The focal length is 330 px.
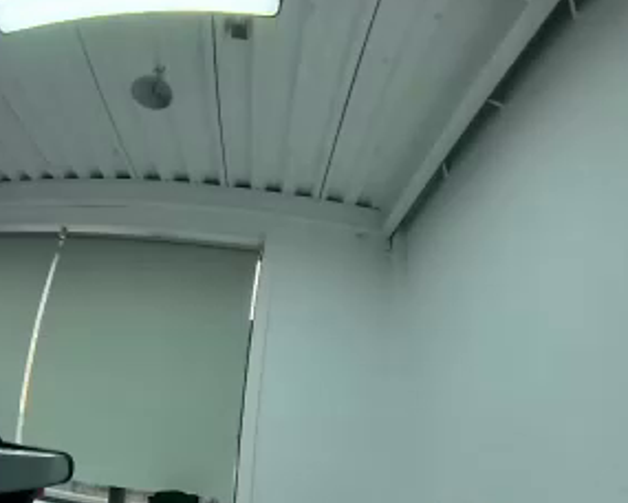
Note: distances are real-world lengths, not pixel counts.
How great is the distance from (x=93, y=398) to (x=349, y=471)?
181.8cm

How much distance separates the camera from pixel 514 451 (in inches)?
36.89

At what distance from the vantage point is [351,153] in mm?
2287

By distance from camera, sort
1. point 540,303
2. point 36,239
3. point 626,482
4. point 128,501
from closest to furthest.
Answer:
point 626,482
point 540,303
point 128,501
point 36,239

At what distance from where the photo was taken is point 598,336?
2.553 ft

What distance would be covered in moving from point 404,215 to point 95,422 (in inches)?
103.27

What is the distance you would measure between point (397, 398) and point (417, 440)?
0.399 m

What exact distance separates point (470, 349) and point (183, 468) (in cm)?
189.9

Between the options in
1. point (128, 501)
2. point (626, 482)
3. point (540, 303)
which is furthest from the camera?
point (128, 501)

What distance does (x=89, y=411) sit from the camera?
186.2cm

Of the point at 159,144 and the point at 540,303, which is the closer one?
the point at 540,303

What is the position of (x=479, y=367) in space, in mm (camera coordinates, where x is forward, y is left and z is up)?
(1301, -736, -483)

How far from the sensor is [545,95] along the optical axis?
1.288 metres

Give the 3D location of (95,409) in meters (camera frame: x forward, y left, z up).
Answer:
(1.876, 1.515, -0.972)

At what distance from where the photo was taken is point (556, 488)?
0.705 meters

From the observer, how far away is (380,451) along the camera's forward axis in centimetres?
187.3

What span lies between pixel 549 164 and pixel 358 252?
1.592 metres

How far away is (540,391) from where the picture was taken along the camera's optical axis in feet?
3.049

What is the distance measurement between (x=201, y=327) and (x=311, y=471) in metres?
1.242

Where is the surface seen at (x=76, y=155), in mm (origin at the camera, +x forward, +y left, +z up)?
(2283, 1739, 793)

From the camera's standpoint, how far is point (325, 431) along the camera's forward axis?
190.5 centimetres

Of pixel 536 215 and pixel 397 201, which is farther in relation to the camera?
pixel 397 201

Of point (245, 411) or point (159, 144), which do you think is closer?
point (245, 411)
